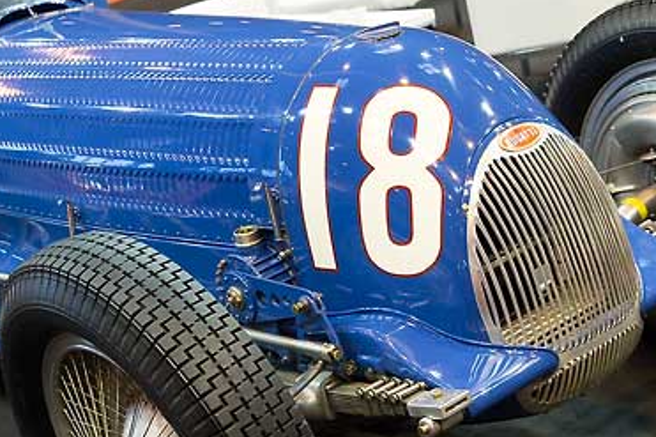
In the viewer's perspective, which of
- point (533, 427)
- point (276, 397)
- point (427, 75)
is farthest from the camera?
point (533, 427)

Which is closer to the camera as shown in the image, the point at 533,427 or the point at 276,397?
the point at 276,397

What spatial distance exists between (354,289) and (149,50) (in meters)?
0.96

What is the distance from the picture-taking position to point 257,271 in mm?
3093

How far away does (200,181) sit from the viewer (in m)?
3.19

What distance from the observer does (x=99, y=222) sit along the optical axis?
348 cm

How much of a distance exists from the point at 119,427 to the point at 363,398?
1.79ft

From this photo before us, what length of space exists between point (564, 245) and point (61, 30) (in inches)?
68.1

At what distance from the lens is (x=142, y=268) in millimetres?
2647

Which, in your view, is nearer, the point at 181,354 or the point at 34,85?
the point at 181,354

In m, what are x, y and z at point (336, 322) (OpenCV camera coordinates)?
(0.02, 0.22, 2.98)

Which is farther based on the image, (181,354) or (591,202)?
(591,202)

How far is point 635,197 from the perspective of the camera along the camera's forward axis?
11.6 feet

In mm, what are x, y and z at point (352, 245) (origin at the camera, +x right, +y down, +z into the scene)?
(52, 56, 2927)

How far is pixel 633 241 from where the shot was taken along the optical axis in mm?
3245

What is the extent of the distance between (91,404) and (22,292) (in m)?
0.30

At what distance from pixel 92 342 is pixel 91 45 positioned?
50.0 inches

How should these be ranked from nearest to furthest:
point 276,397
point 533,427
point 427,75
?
1. point 276,397
2. point 427,75
3. point 533,427

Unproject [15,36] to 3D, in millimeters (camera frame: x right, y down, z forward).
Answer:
(-902, -524, 4005)

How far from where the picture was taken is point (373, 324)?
9.56 ft

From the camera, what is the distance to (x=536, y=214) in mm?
2891

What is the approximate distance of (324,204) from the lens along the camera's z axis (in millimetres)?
2940

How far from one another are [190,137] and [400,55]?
54 centimetres
